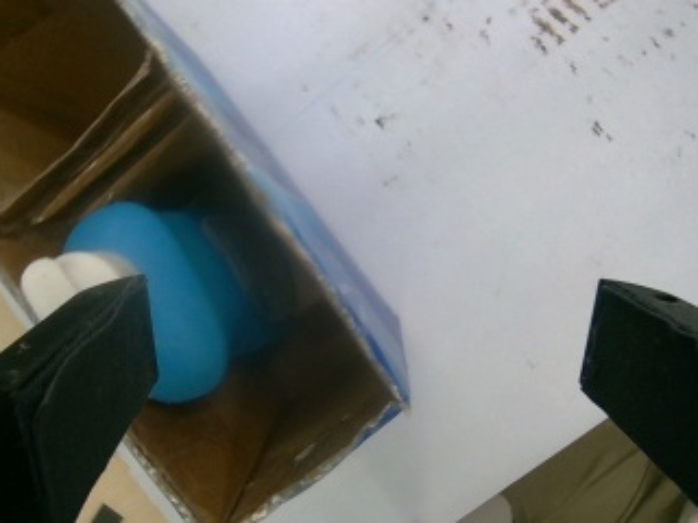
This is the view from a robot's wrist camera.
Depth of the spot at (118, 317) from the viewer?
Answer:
Roughly 7.9 centimeters.
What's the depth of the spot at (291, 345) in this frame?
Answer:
I'd estimate 33.4 centimeters.
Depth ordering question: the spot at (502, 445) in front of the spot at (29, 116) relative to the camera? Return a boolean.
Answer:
False
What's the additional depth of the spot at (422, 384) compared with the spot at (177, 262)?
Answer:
It's 16.7 centimeters deeper.
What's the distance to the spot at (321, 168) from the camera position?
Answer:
It's about 33.1 centimeters away.
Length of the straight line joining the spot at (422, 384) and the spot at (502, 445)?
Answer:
That's roughly 7.1 centimeters.
